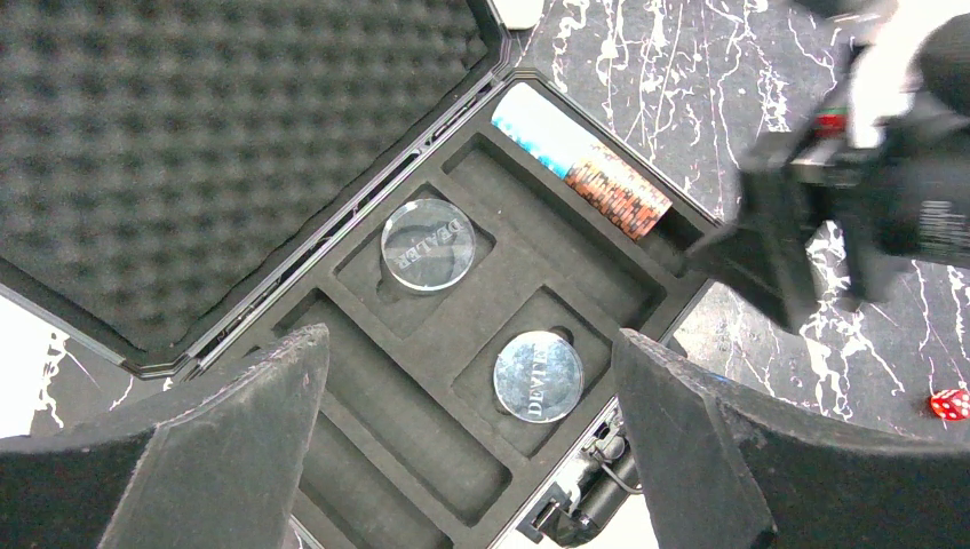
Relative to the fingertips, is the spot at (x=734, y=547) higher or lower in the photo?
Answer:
In the photo, the spot at (x=734, y=547) appears lower than the fingertips.
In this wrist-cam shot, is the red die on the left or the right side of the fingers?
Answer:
I'm going with right.
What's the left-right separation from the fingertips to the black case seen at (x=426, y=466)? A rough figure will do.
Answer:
About 1 in to the left, I think.
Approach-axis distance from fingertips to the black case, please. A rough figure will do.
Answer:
1 in ahead.
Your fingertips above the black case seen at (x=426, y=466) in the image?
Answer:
Yes.
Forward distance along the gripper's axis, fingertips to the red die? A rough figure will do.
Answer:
Estimated 3 in.
